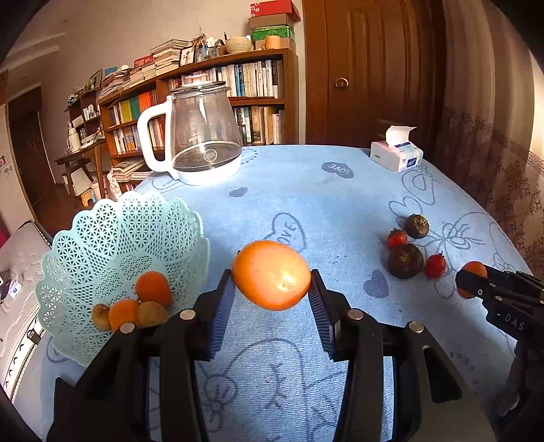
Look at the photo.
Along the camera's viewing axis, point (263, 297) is 9.9cm out.
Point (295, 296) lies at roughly 10.0cm from the camera.
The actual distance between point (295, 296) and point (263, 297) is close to 1.6cm.
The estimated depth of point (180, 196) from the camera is 33.7cm.
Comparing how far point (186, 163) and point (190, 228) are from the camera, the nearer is point (190, 228).
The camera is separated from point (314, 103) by 104.4cm.
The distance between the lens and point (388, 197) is 32.2cm.
